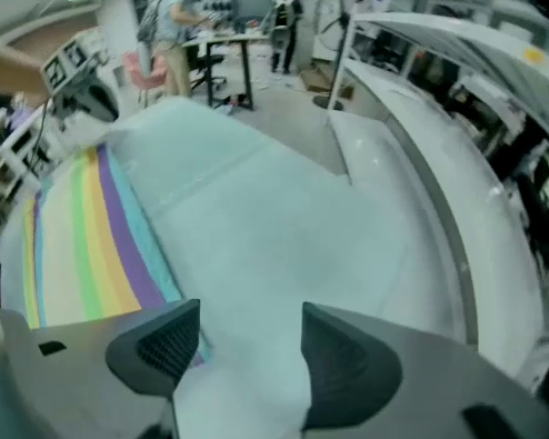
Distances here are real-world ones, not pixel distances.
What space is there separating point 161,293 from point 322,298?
0.15 m

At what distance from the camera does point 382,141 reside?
123.0cm

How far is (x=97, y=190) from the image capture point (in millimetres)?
182

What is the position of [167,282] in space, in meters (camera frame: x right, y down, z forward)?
(-0.103, 0.063, 0.137)

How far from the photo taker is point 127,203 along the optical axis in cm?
17.7

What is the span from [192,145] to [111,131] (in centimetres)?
29.2

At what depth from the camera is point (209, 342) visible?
11.8 cm

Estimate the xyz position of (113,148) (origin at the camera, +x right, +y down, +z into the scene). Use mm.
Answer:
(-335, -157, 246)

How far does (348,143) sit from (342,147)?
0.06 meters

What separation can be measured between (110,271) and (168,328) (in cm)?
15.9

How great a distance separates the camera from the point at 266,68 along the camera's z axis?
276.6cm

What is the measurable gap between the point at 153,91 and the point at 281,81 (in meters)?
2.14

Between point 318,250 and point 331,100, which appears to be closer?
point 318,250

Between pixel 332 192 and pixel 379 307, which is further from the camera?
pixel 332 192

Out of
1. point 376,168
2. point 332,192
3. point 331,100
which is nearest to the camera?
point 332,192

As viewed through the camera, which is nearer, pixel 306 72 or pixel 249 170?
pixel 249 170

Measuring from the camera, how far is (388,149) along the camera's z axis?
1178 millimetres

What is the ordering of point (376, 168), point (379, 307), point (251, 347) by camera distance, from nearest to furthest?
point (251, 347), point (379, 307), point (376, 168)

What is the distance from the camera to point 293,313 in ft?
0.46

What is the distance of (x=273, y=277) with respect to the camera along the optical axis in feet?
0.51

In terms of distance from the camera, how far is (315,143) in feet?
4.59

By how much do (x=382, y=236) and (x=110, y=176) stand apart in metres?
0.41

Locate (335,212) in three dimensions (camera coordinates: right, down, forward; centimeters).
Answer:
(7.3, -0.8, 19.9)
